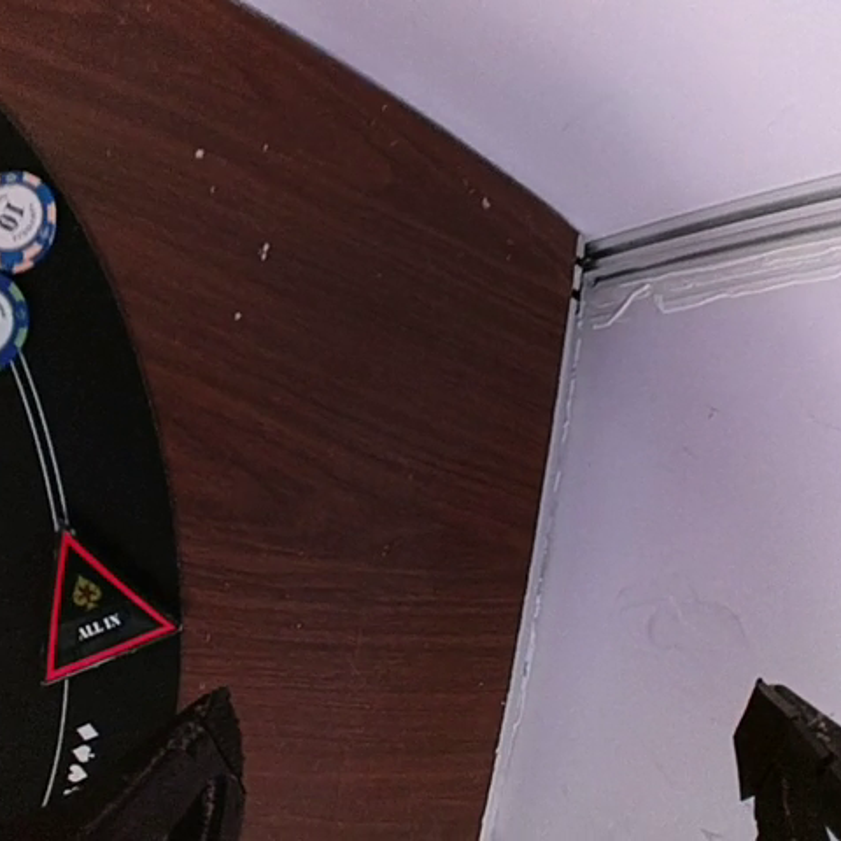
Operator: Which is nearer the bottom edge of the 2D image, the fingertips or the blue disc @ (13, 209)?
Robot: the fingertips
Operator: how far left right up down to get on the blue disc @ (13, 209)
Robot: left: 19.0 cm, up: 9.2 cm
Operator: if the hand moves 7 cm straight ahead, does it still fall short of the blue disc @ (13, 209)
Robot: yes
